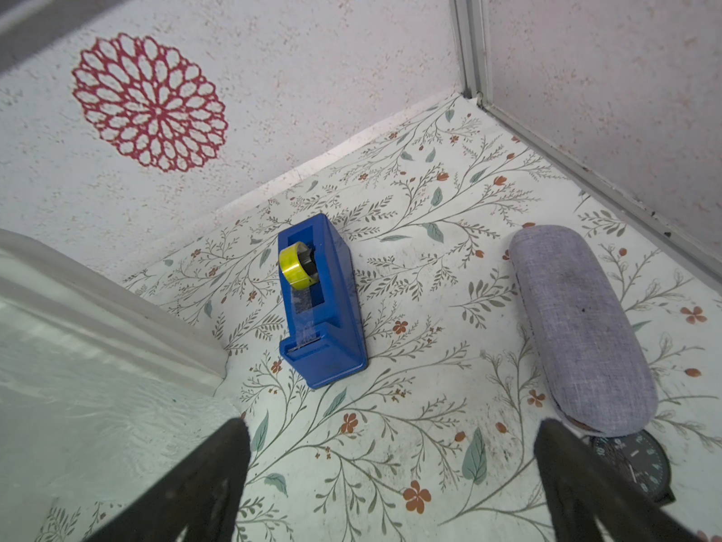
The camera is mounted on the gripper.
<question>To be placed on the grey fabric oblong case at x=578, y=323, does the black round watch have to go down or up in the frame?</question>
<answer>Up</answer>
<question>Does the grey fabric oblong case at x=578, y=323 have a width larger than 10 centimetres? Reply YES or NO.</question>
<answer>NO</answer>
<question>Does the black round watch have to move left or right to be centred horizontally in the picture?</question>
<answer>Left</answer>
